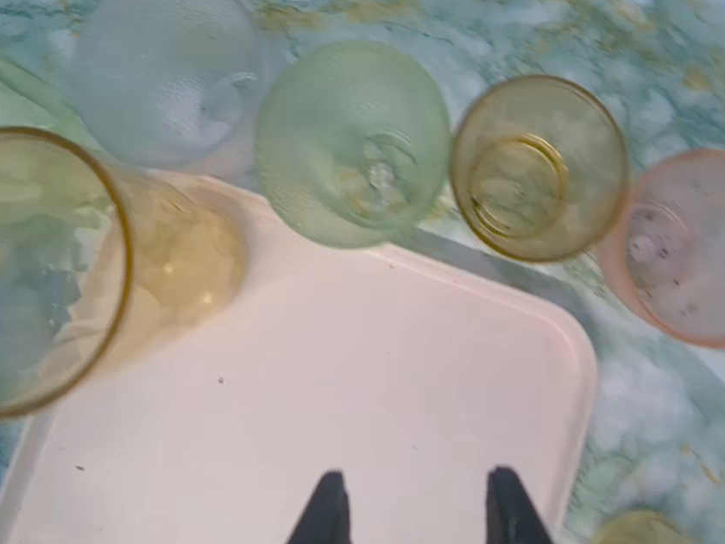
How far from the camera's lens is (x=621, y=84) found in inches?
11.99

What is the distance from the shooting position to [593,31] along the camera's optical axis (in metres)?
0.305

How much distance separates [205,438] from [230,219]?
0.108 meters

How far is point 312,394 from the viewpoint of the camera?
12.73 inches

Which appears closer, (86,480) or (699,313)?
(699,313)

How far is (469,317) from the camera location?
1.031 ft

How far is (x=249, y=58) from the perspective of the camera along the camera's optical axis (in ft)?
0.741

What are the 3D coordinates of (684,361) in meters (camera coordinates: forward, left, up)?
(0.304, -0.170, -0.042)

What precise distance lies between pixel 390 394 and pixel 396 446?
0.081 feet

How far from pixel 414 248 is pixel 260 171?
0.383 ft

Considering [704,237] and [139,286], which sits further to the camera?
[704,237]

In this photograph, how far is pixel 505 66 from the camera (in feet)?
1.020

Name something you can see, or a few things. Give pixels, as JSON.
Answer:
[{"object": "pink glass", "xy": [707, 251]}]

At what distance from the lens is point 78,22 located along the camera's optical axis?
1.095 feet

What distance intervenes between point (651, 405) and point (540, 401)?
2.24 inches

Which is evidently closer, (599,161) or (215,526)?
(599,161)

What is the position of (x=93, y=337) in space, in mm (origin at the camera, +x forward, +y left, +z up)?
(190, 82, -17)

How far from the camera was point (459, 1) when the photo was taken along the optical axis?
0.312 m
